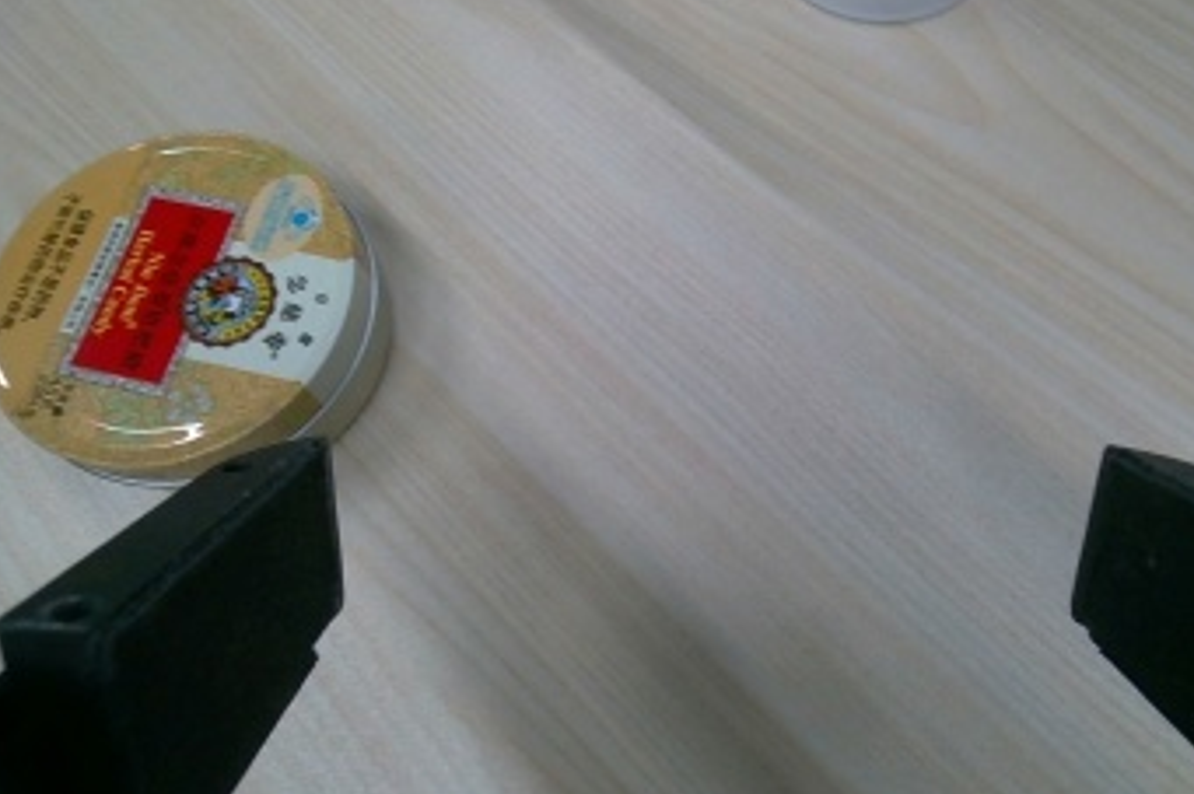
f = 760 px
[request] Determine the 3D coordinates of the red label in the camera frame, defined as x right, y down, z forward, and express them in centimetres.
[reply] -9.1, -1.3, 13.8
